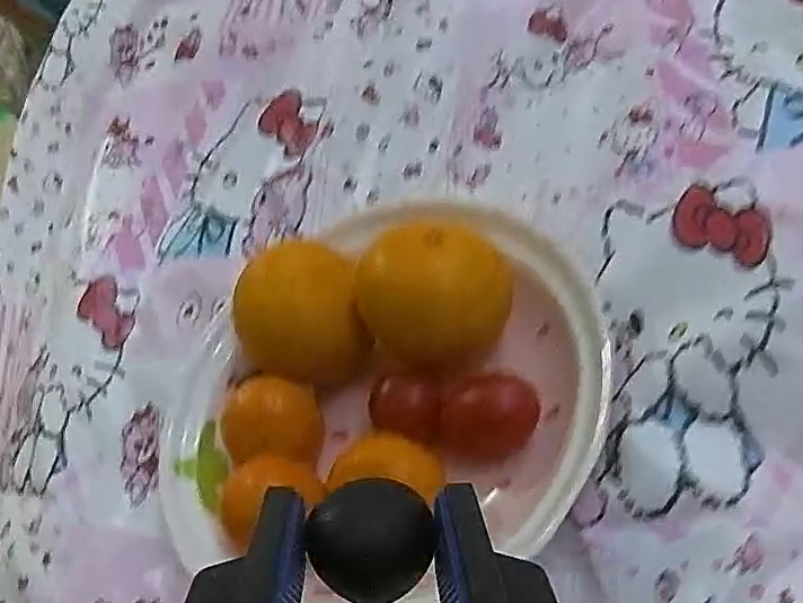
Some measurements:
The width of the red tomato at <494, 408> is 37 mm.
The range from the camera to the red tomato at <494, 408> is 246 mm.
The scene depth at the plate is 263 mm.
